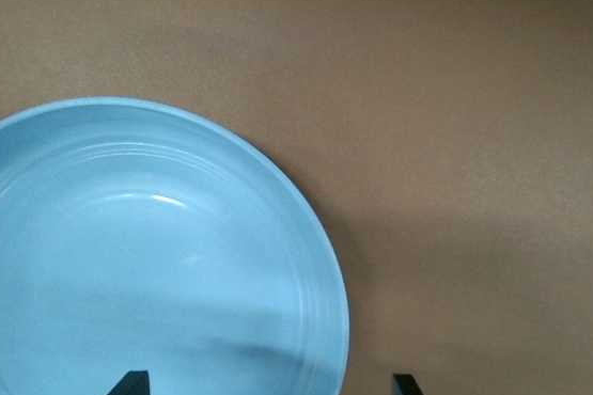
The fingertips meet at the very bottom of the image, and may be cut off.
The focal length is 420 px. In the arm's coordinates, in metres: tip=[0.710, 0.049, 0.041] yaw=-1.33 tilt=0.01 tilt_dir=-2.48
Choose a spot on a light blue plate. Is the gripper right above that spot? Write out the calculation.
Light blue plate: pixel (140, 284)
Where the gripper would land: (278, 351)
Offset right in the image ≈ -0.064 m
Offset up in the image ≈ 0.033 m
Image right, in the arm's axes = (cos(yaw), sin(yaw)) = (cos(-1.33), sin(-1.33)) = (0.238, -0.971)
Image up, in the arm's axes = (-sin(yaw), cos(yaw)) = (0.971, 0.238)
Move = offset right · image right + offset up · image up = -0.064 · (0.238, -0.971) + 0.033 · (0.971, 0.238) = (0.017, 0.070) m
New position = tip + move = (0.710, 0.049) + (0.017, 0.070) = (0.727, 0.119) m
Distance to move = √(0.017² + 0.070²) = 0.072 m
Lined up (within 0.02 m)? 0.072 ≥ 0.02, so no
